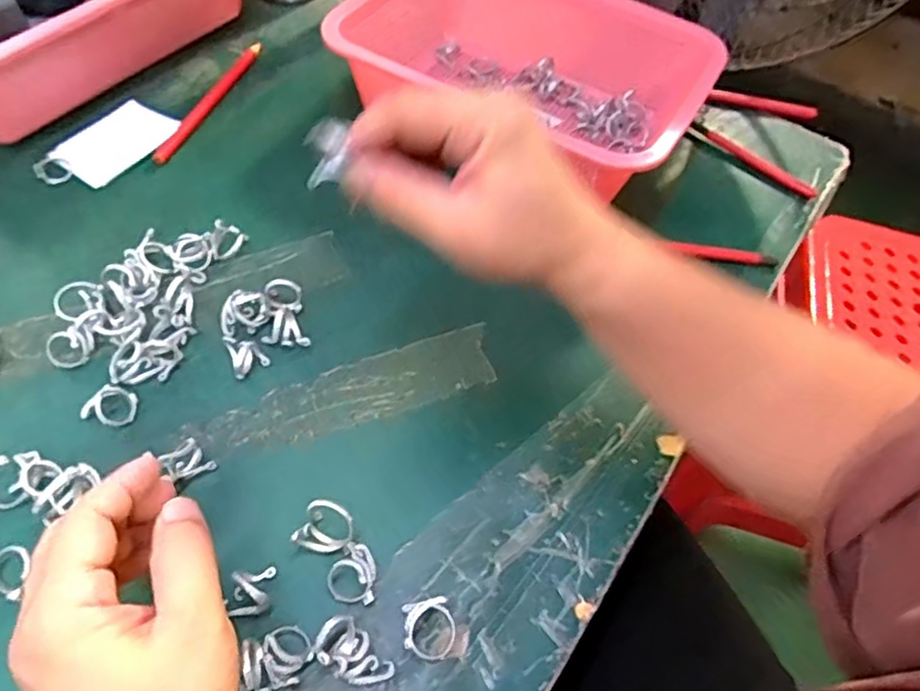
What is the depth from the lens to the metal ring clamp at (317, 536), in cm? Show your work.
Opposite edges: (291, 536), (353, 536)
True size across the line of sight ≈ 3.1 cm
Size in the image = 353 - 291 = 62 px
Focal length ≈ 640 px
Distance from the camera = focal length × true size / size in the image = 640 × 3.1 / 62 = 32.0 cm
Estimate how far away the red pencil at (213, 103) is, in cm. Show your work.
Opposite edges: (261, 43), (154, 163)
True size across the line of sight ≈ 12.9 cm
Size in the image = √((261 - 154)² + (163 - 43)²) = 161 px
Distance from the camera = focal length × true size / size in the image = 640 × 12.9 / 161 = 51.3 cm
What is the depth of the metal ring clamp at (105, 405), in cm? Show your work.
Opposite edges: (80, 409), (138, 409)
True size across the line of sight ≈ 3.2 cm
Size in the image = 138 - 80 = 58 px
Distance from the camera = focal length × true size / size in the image = 640 × 3.2 / 58 = 35.3 cm
